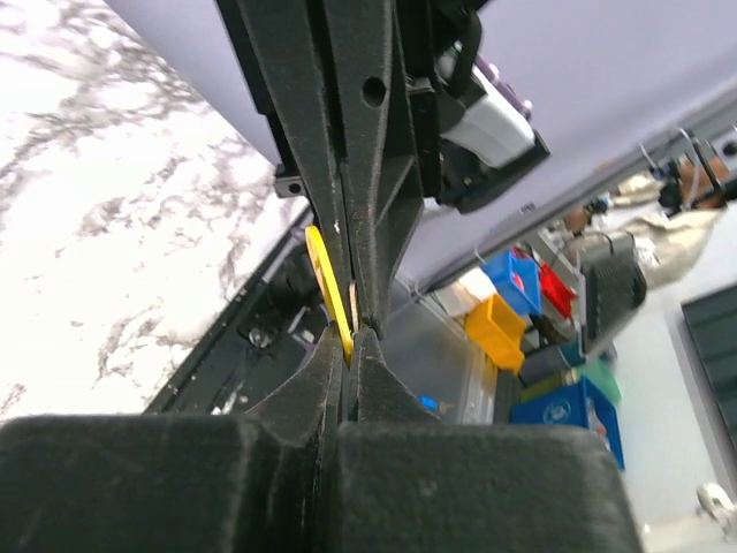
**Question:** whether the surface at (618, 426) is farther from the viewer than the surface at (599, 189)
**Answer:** yes

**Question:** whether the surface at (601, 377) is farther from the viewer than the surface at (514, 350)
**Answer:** yes

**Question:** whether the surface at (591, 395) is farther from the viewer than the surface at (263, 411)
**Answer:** yes

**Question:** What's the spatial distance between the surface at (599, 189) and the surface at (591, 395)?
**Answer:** 1962 millimeters

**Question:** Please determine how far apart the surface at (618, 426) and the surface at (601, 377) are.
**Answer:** 269 millimeters

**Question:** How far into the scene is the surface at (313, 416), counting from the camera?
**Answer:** 78 millimeters

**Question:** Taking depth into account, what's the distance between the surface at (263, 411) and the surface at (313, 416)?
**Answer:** 10 millimeters

